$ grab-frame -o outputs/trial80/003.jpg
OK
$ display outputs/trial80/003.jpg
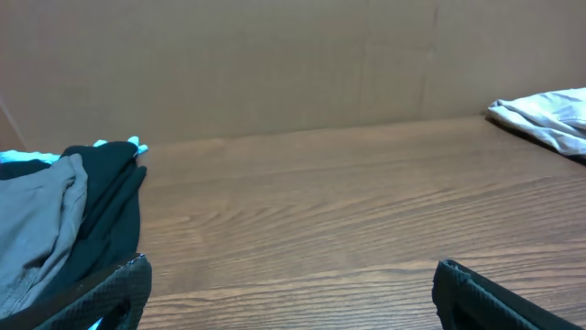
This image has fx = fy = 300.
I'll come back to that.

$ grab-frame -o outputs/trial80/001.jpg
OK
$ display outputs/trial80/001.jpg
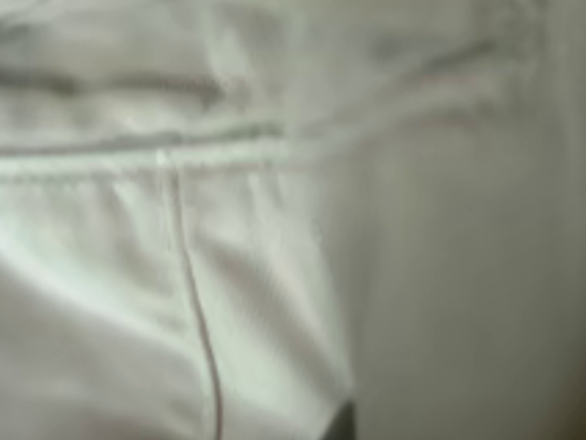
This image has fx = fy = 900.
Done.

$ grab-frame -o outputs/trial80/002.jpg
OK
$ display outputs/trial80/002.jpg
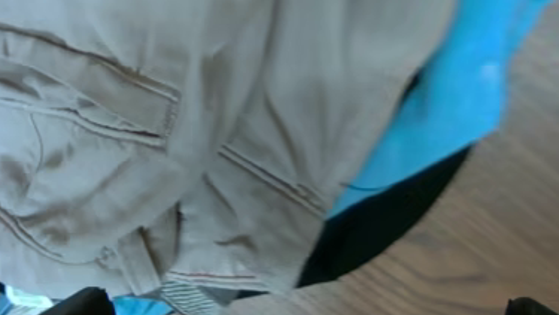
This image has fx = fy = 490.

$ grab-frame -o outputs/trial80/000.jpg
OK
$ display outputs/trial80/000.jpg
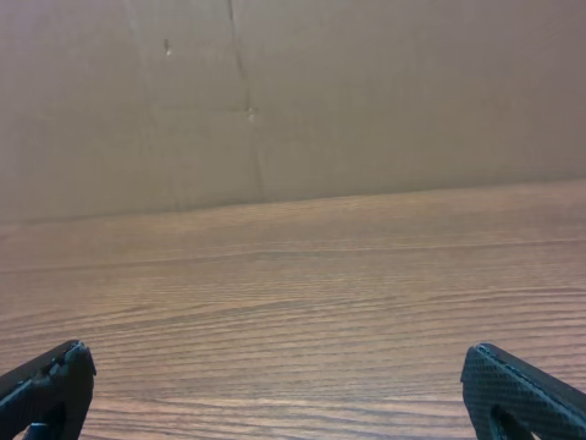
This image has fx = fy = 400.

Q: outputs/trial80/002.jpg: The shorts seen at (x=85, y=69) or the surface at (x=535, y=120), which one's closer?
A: shorts seen at (x=85, y=69)
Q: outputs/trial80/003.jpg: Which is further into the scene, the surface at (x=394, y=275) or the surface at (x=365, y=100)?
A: surface at (x=365, y=100)
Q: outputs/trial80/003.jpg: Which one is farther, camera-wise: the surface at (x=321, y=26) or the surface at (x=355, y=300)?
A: surface at (x=321, y=26)
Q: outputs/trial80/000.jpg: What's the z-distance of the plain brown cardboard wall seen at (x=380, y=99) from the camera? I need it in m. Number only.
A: 0.588
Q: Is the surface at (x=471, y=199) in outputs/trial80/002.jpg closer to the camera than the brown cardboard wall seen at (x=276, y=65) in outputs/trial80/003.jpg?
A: yes
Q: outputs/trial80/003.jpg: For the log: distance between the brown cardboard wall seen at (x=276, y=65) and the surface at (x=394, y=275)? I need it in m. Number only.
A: 0.423
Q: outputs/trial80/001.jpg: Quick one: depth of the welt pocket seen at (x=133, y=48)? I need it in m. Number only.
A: 0.153
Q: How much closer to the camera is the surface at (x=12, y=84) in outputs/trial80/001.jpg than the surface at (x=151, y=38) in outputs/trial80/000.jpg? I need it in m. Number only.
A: 0.385
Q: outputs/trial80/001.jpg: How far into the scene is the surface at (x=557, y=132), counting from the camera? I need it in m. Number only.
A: 0.126
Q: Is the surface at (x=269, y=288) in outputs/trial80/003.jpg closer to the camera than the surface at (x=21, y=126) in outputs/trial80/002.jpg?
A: no
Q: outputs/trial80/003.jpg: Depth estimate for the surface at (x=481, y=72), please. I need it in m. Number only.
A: 0.646
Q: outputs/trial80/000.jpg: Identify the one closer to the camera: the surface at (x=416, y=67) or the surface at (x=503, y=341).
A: surface at (x=503, y=341)
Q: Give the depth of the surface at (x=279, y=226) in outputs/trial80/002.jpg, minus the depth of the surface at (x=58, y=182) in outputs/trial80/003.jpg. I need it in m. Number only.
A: -0.184
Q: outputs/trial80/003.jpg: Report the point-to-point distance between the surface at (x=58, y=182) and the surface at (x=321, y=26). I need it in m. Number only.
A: 0.479
